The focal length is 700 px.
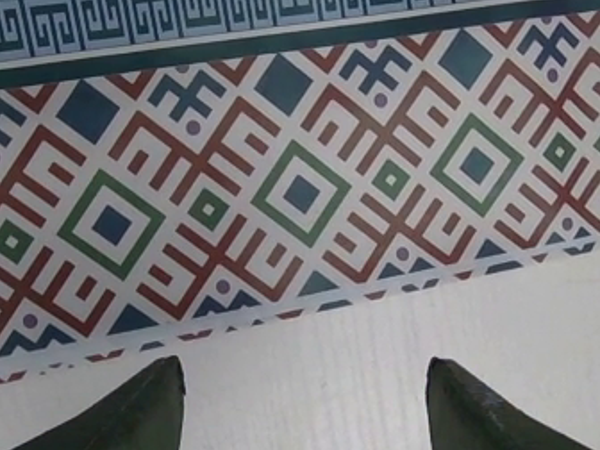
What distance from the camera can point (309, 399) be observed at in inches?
9.36

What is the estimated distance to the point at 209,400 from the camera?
232 mm

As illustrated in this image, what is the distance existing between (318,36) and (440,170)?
2.36 inches

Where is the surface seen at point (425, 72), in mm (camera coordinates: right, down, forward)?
(42, -50, 238)

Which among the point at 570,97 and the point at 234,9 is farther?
the point at 570,97

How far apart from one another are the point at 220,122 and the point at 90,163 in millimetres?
43

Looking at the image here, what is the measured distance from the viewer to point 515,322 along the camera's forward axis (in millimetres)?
249

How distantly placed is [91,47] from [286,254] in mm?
88

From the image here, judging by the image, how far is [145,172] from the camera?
0.739ft

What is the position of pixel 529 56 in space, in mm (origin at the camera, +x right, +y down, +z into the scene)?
(78, -57, 244)

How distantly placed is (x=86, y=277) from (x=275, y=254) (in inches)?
2.41

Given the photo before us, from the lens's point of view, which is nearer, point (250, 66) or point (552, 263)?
point (250, 66)

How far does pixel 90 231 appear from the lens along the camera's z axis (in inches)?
8.80

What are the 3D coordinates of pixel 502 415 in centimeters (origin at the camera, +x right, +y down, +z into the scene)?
(3.1, 2.9, 10.6)

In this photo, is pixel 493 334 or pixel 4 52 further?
pixel 493 334

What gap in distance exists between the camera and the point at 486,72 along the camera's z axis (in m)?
0.242

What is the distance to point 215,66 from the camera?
227 mm

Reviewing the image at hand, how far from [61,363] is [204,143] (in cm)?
8.4

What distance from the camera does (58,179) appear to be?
0.221 metres

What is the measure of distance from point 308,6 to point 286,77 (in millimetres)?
24

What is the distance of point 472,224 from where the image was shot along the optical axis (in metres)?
0.244
